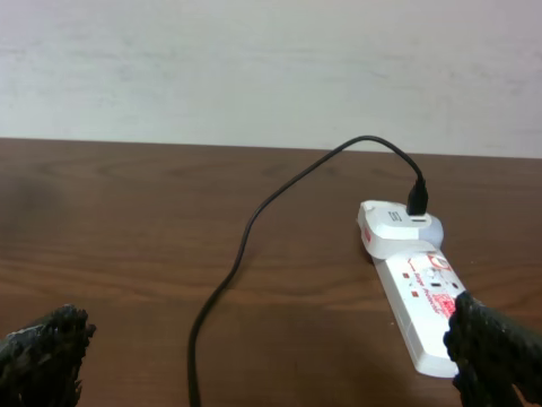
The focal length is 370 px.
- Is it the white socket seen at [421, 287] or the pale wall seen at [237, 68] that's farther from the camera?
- I'd go with the pale wall.
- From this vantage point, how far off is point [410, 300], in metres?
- Estimated at 0.301m.
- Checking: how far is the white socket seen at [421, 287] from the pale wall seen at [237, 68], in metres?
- ~0.410m
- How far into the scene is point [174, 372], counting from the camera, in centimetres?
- 26.0cm from the camera.
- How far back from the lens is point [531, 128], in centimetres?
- 61.4cm from the camera.
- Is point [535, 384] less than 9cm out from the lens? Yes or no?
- Yes.
